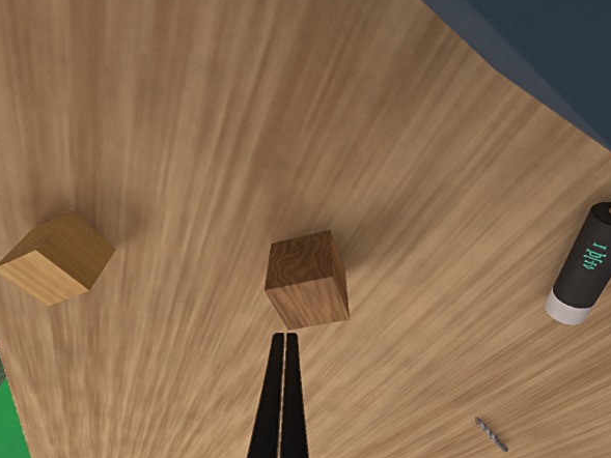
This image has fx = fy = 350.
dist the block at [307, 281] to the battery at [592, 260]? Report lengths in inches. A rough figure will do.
5

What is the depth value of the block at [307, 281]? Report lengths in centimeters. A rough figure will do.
14

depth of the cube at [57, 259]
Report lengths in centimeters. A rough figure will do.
14

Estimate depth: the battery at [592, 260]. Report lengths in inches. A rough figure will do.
6

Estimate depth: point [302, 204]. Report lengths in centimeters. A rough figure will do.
15

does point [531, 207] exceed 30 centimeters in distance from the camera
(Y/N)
N.

